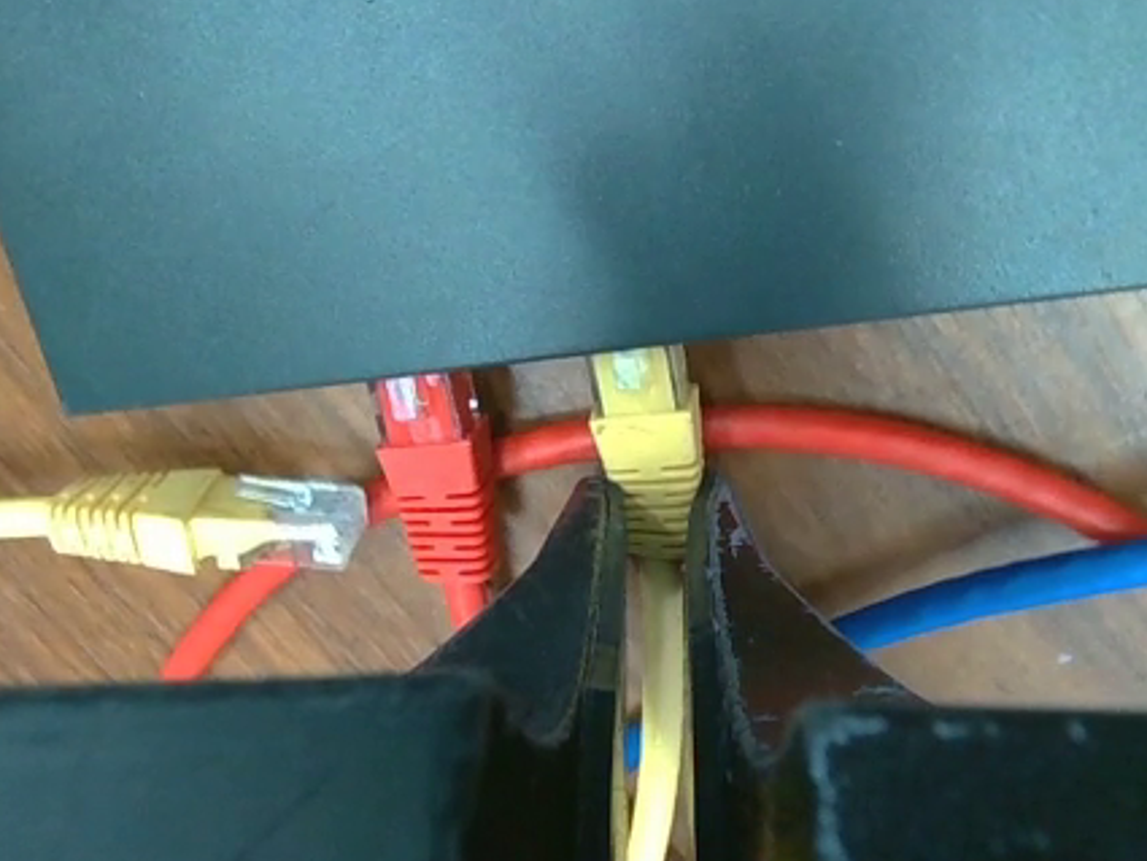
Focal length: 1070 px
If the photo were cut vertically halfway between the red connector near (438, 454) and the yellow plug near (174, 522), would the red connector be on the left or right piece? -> Right.
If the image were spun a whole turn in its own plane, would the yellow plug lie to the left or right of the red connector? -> Left.
